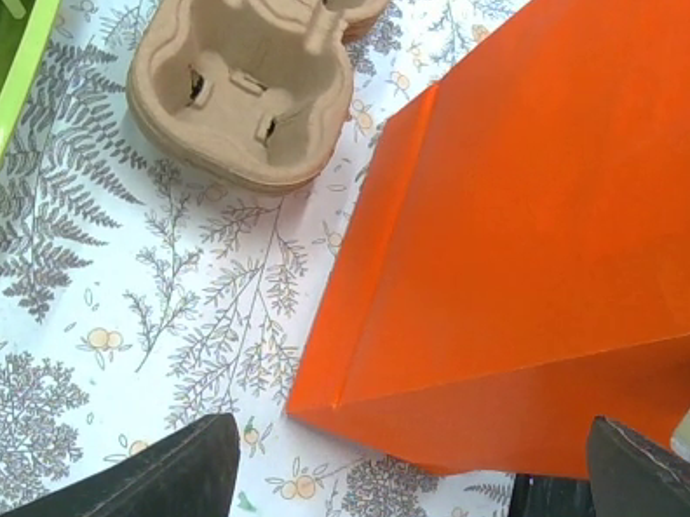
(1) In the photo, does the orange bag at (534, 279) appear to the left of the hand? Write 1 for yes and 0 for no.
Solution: 0
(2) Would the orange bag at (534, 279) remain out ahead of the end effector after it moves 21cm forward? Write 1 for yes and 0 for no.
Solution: 0
